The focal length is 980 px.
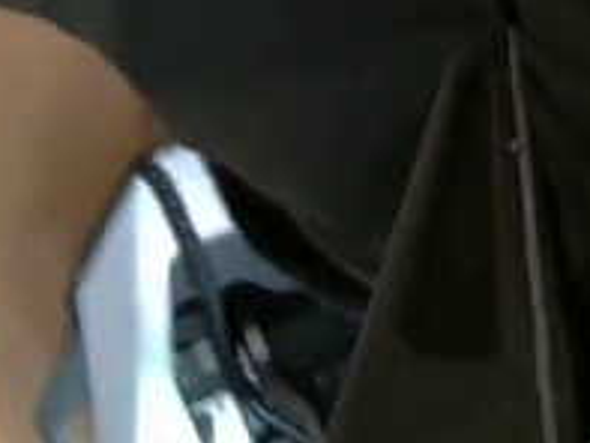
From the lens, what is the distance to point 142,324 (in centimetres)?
103.4

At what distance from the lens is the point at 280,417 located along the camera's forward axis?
109.6 centimetres

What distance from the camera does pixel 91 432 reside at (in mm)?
1076

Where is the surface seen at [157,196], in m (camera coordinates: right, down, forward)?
(-0.128, -0.028, 0.999)

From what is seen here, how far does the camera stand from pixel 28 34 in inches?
47.37

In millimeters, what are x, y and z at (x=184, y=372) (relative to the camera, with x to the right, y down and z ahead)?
(-105, 151, 1065)

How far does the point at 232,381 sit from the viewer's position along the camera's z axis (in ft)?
3.573

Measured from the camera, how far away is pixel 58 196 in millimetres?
1252

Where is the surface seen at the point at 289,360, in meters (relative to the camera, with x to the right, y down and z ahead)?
(0.000, 0.147, 1.100)

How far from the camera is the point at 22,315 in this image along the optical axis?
127.5cm

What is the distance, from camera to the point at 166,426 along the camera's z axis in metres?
1.064

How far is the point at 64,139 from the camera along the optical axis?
124.0cm
